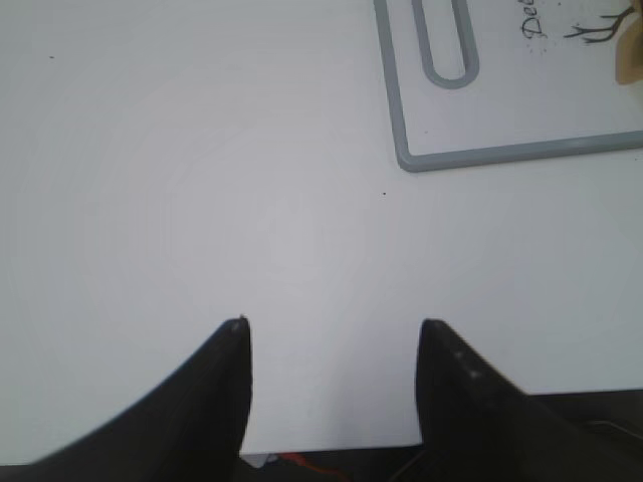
how far the point at (372,425) from the point at (311,447)
1) 38 mm
2) 72 mm
3) 137 mm
4) 260 mm
Answer: 1)
How far away does the point at (627,137) sit from the point where this was shot?
1) 584 mm
2) 336 mm
Answer: 2)
Camera-to-point at (274,377) range?
1) 308 mm
2) 508 mm
Answer: 1)
So how far away from us is the point at (599,340) in this picture?
1) 305 mm
2) 65 mm
3) 140 mm
4) 660 mm
Answer: 1)
Can you tell me which is farther away, the point at (372,425) or the point at (158,461)?
1) the point at (372,425)
2) the point at (158,461)
Answer: 1)
Along the viewing direction, how far away is the point at (575,219)?
1) 173 mm
2) 328 mm
Answer: 2)
